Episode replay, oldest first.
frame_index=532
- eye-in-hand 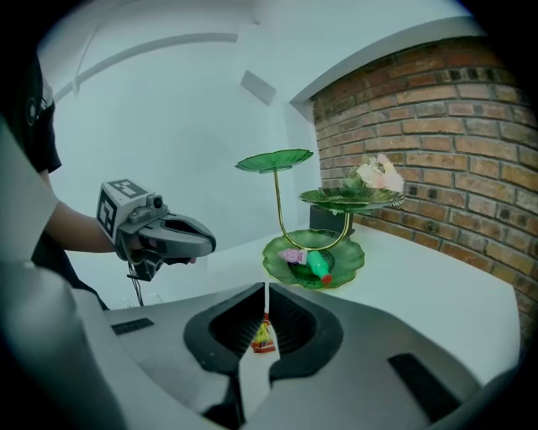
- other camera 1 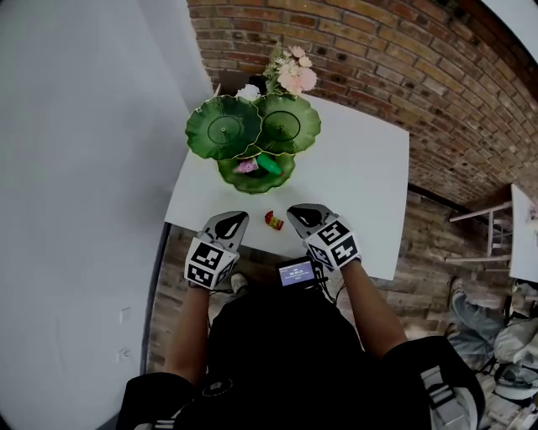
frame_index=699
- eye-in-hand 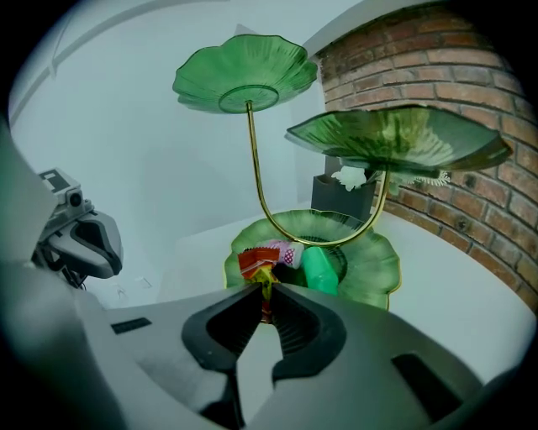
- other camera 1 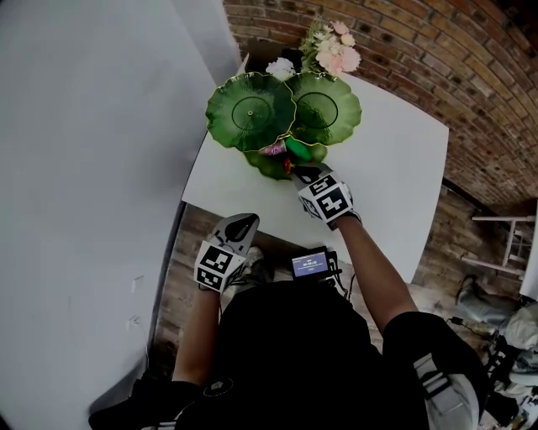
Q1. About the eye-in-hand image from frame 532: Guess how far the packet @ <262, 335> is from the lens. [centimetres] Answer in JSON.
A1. {"value_cm": 15}

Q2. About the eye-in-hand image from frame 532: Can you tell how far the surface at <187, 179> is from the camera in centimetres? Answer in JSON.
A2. {"value_cm": 60}

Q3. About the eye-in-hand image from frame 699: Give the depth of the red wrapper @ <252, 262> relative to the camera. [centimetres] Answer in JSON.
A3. {"value_cm": 12}

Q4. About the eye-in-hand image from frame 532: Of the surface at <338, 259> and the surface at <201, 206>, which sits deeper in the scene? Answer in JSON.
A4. {"value": "surface at <201, 206>"}

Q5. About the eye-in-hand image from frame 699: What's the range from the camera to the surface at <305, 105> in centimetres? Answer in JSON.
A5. {"value_cm": 45}

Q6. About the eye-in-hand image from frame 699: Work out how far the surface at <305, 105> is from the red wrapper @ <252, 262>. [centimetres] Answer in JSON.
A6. {"value_cm": 66}

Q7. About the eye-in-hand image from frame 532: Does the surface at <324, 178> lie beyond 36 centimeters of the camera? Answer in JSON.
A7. {"value": true}

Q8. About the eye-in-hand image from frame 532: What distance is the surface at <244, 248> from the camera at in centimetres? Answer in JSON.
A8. {"value_cm": 46}

